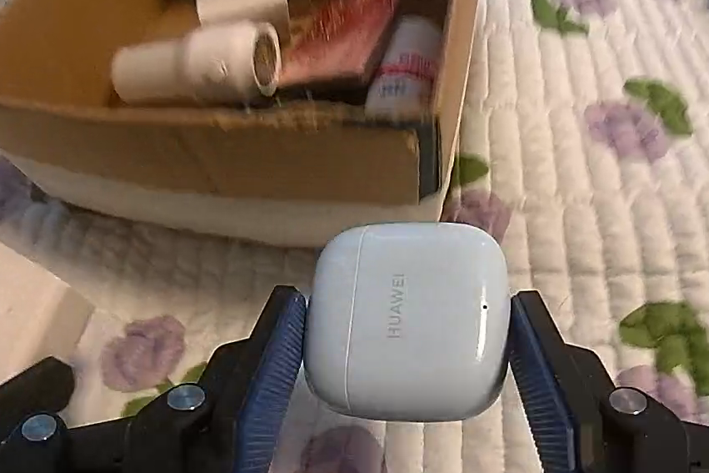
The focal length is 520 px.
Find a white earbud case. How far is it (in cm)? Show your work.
Location: (407, 329)
Endpoints: (308, 313), (508, 330)
Size in pixels = sqrt((508 - 308)^2 + (330 - 313)^2) = 201 px
Actual size ≈ 4.4 cm
Distance = focal length * actual size / size in pixels = 520 * 4.4 / 201 = 11.4 cm
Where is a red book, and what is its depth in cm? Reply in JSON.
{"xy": [346, 32], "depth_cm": 26.1}
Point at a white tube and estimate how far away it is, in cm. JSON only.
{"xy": [404, 79], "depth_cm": 23.6}
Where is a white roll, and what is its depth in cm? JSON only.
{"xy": [199, 65], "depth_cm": 24.0}
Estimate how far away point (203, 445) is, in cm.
6.7
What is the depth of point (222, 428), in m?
0.070
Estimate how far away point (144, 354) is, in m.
0.199
